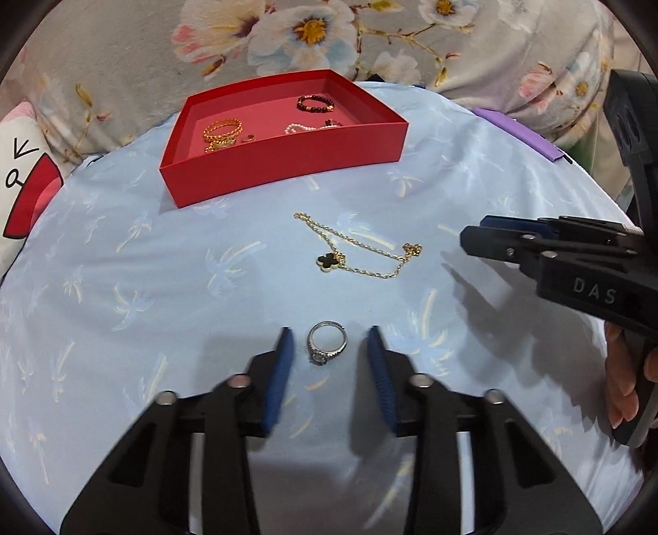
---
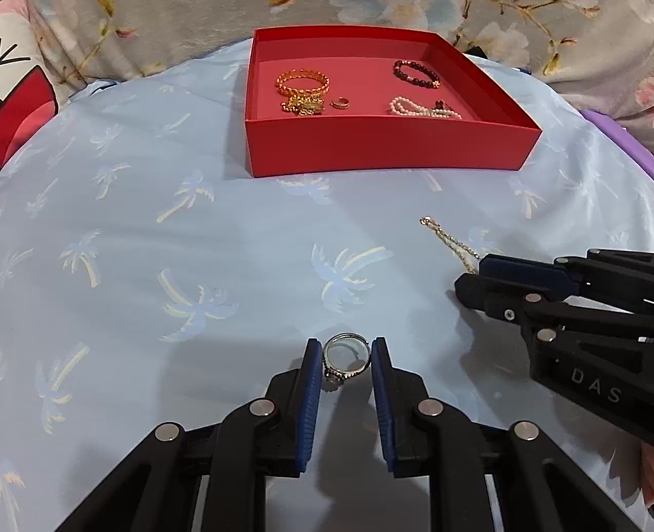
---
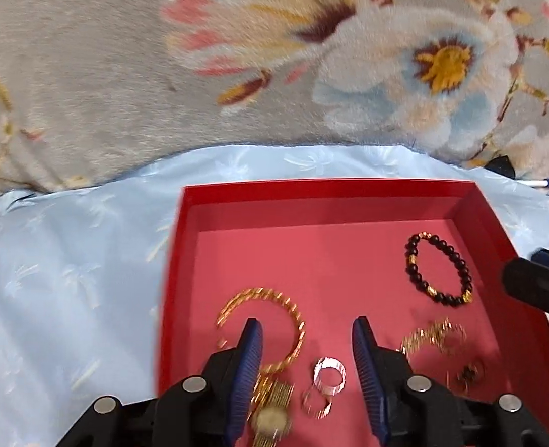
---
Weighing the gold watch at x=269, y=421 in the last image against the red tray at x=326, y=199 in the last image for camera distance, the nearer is the gold watch.
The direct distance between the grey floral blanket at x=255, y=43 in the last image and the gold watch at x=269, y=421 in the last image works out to two hundred eighty-two millimetres.
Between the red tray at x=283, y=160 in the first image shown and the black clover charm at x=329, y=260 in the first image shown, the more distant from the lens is the red tray.
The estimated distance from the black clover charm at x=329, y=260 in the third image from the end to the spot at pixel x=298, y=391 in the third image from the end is eighty-three millimetres.
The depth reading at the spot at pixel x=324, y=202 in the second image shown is two hundred two millimetres.
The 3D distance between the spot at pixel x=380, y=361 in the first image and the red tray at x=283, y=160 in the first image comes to one hundred eighty-eight millimetres.
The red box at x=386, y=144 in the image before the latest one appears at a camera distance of two hundred nine millimetres.
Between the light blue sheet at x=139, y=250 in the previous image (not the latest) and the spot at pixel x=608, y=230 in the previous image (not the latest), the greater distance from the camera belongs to the spot at pixel x=608, y=230 in the previous image (not the latest).
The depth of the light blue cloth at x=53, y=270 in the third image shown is two hundred twenty-eight millimetres.
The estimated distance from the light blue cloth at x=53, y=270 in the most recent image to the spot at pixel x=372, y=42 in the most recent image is three hundred fifty-one millimetres.
